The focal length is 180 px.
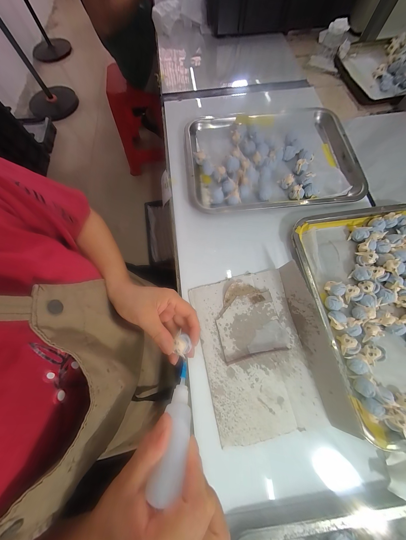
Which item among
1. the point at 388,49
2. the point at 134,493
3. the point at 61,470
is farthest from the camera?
the point at 388,49

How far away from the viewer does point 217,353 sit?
0.937 ft

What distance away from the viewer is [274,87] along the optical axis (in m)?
0.500

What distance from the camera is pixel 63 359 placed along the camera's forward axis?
0.617 ft

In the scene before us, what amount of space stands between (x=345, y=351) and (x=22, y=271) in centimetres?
41.6

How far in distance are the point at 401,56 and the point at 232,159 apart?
608mm

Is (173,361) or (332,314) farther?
(332,314)

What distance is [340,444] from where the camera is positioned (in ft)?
0.858

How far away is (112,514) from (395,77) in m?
0.962

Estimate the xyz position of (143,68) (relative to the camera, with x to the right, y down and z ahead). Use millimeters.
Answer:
(-258, -870, 777)

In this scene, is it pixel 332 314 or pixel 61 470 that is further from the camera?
pixel 332 314

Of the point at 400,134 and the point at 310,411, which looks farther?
the point at 400,134

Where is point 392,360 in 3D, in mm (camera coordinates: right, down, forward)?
(295, 141, 281)

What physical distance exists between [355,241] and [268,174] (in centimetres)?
21.2

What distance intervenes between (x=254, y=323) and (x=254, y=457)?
196 millimetres

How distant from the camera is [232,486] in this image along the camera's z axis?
0.247 meters

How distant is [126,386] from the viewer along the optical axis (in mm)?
200

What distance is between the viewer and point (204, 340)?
29.2cm

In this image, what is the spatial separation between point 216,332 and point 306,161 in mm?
389

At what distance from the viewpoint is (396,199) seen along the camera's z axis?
38.5 cm

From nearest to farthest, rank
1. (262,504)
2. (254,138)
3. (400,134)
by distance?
(262,504)
(254,138)
(400,134)

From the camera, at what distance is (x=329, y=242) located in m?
0.347

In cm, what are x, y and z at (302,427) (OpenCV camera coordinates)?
(14.0, 22.2, 25.4)
